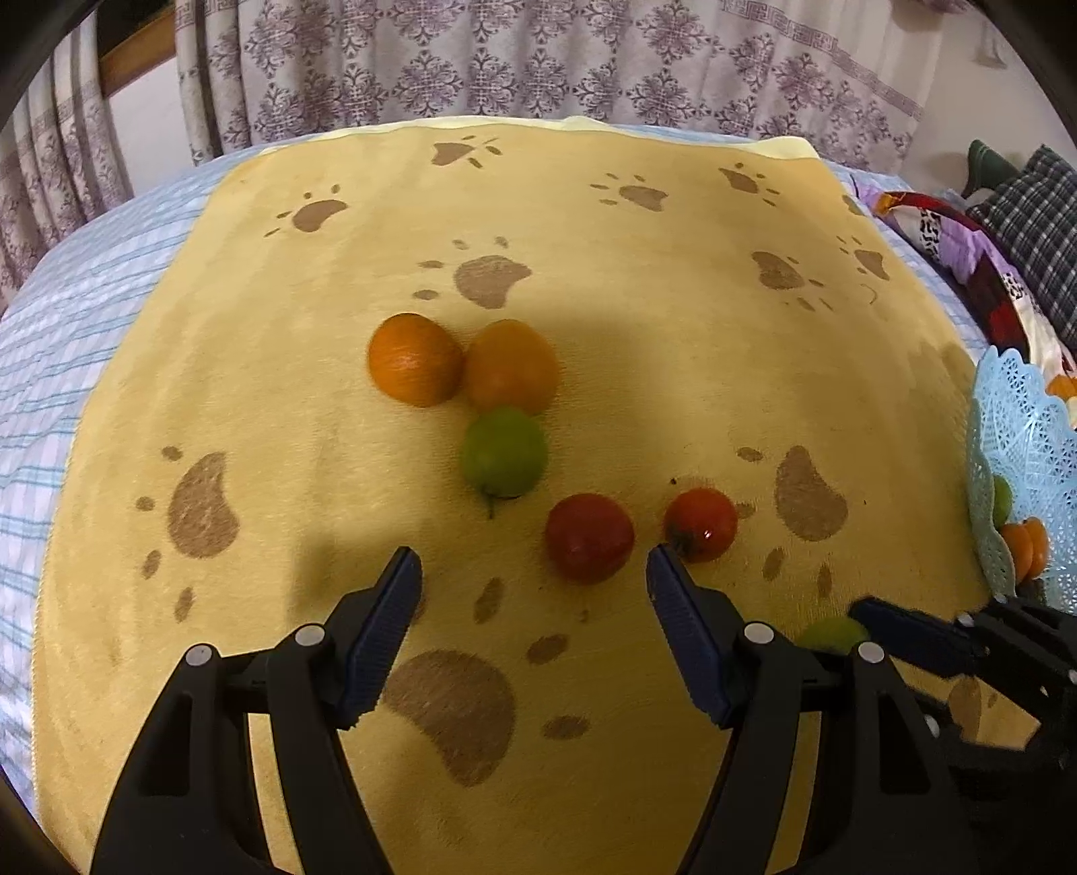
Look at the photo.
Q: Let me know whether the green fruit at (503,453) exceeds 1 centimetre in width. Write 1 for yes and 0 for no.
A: 1
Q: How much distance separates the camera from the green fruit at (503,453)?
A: 128 millimetres.
